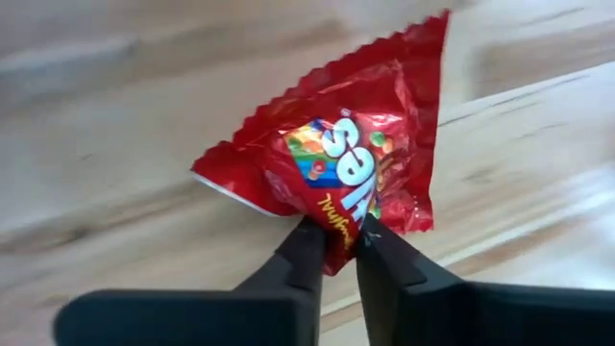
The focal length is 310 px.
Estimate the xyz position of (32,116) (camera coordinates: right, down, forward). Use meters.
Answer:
(-0.072, -0.015, 0.080)

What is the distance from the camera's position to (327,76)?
89mm

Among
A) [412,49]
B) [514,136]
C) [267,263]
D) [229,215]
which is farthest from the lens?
[514,136]

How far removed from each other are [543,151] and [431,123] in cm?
9.0

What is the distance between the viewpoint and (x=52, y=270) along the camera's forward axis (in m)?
0.100

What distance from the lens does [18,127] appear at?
80 mm

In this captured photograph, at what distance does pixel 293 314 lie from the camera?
35 mm

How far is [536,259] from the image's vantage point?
0.190 m

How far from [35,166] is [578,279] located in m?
0.308

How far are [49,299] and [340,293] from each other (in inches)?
4.41

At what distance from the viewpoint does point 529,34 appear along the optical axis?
116 millimetres

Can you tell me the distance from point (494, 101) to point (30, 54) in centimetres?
15.1

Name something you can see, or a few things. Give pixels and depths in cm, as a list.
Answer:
- red candy packet (335,164): 8.5 cm

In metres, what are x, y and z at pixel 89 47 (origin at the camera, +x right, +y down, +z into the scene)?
(-0.056, -0.032, 0.078)

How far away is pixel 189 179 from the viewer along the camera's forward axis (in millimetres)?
101

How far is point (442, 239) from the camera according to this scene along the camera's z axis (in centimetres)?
15.3

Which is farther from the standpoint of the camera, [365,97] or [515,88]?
[515,88]

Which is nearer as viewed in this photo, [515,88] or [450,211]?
[515,88]
